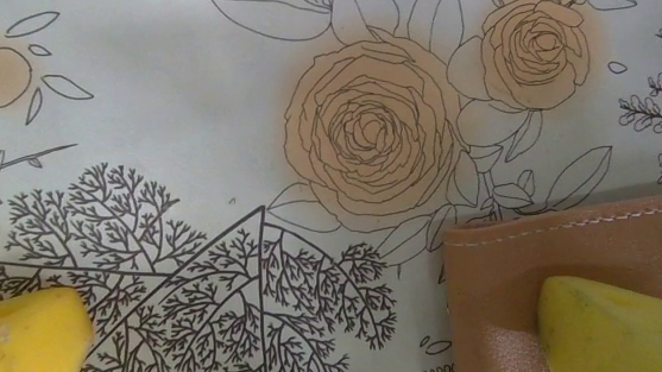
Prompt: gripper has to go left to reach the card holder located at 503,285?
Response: No.

